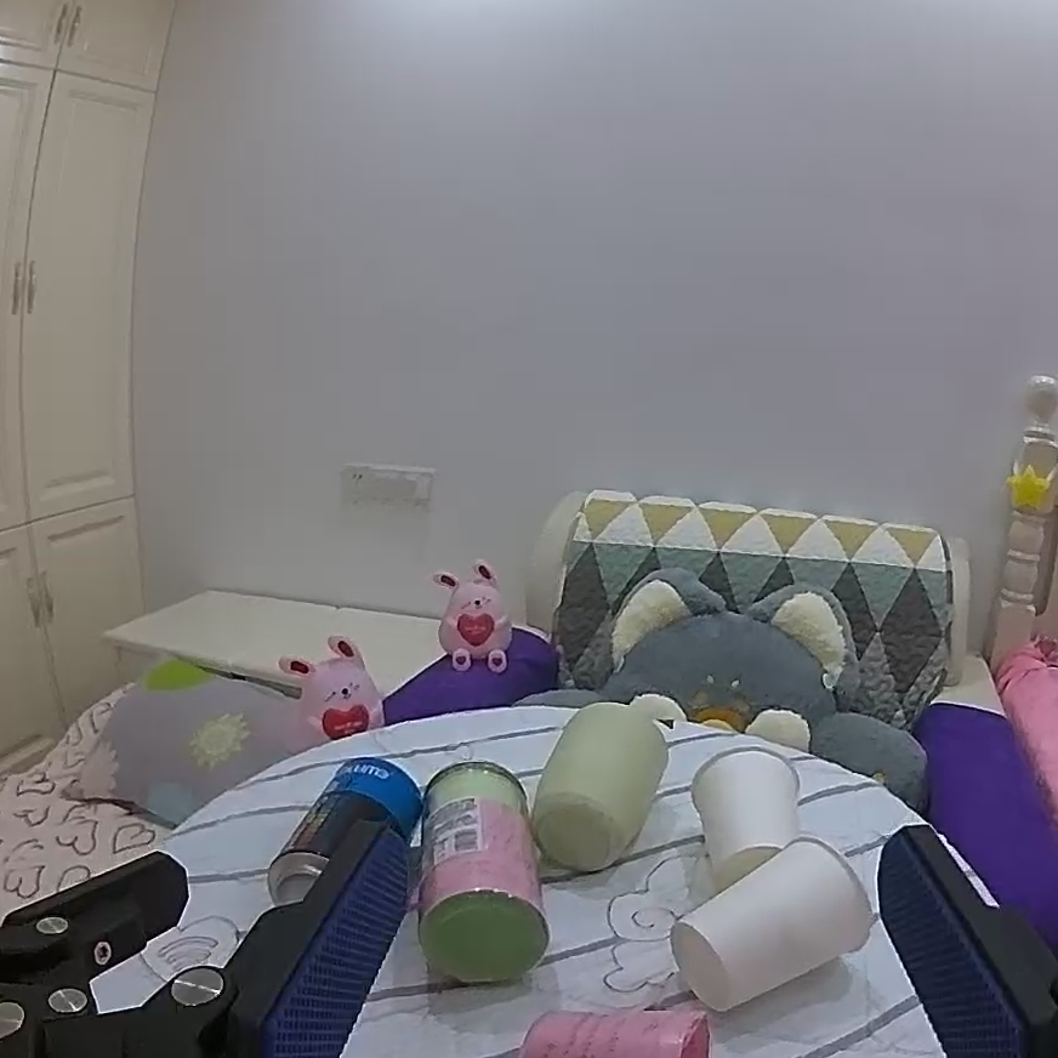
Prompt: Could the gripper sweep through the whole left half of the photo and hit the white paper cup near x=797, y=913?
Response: no

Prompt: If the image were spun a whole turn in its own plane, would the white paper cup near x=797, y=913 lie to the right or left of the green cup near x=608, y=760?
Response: right

